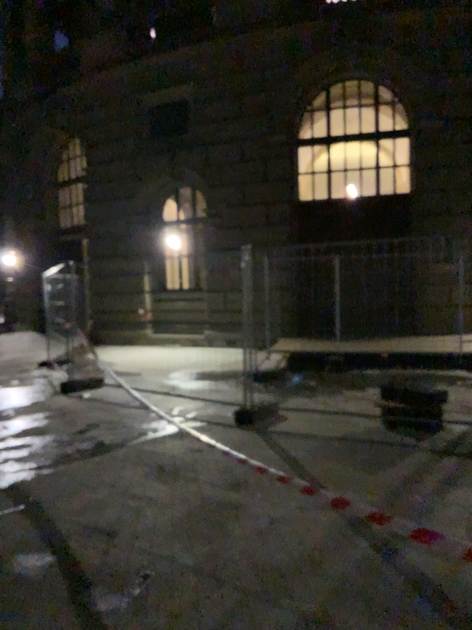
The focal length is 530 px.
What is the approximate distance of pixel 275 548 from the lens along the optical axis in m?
2.94

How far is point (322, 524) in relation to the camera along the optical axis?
326cm

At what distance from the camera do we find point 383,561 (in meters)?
2.81

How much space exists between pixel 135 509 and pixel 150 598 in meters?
1.06

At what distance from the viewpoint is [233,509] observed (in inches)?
137

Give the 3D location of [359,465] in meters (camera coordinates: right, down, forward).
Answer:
(1.02, 1.29, 4.34)

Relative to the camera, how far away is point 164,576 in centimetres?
267

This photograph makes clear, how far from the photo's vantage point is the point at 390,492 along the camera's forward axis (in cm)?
383

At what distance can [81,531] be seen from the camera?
3.18 meters

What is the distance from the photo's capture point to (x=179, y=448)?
4906mm

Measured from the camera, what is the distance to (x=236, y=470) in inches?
168

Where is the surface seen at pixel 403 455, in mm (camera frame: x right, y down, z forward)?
(1435, 1255, 4516)

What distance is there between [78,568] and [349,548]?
1.46 metres

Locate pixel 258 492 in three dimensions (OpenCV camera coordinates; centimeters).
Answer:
(17, 131, 378)
